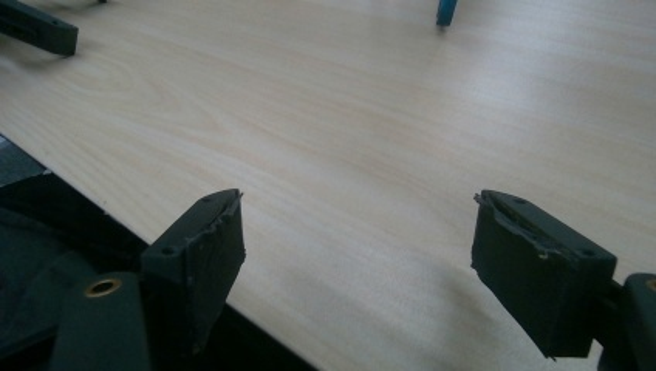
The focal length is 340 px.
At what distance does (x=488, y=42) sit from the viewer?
7.71 inches

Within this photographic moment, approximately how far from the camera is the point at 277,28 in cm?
23.2

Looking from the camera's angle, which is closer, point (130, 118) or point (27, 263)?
point (130, 118)

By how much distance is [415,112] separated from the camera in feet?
0.56

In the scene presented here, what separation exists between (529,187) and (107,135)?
0.21m

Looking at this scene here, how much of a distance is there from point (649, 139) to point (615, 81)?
0.04 metres

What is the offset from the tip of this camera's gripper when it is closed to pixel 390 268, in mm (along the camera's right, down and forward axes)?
(15, 25, 14)

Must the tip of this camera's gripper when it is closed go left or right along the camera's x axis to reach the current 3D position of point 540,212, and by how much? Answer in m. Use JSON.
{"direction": "right", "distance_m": 0.041}

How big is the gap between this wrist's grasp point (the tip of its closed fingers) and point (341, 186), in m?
0.04

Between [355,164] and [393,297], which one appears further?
[355,164]

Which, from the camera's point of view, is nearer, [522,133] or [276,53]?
[522,133]

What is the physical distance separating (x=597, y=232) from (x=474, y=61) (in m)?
0.11

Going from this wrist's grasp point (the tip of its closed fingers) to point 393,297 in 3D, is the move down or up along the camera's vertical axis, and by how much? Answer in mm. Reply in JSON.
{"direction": "down", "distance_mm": 34}

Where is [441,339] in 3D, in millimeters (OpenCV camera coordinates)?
(38, 51, 110)

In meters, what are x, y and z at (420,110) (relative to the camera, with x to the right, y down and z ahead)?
(0.047, -0.038, 0.170)

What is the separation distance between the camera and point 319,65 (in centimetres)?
20.1

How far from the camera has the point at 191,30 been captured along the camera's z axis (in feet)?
0.81

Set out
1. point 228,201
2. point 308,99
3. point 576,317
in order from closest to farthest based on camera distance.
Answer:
point 576,317 < point 228,201 < point 308,99

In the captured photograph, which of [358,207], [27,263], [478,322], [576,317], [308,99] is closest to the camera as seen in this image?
[576,317]

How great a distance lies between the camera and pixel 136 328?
0.05 metres

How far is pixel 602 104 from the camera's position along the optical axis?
160 millimetres

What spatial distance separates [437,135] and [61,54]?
27.2cm

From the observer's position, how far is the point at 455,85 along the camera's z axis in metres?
0.18

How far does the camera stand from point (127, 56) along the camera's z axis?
0.772 feet

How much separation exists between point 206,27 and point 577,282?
10.43 inches

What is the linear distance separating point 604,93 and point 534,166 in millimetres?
62

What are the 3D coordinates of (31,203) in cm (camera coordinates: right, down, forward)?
(-25.4, 1.6, 28.7)
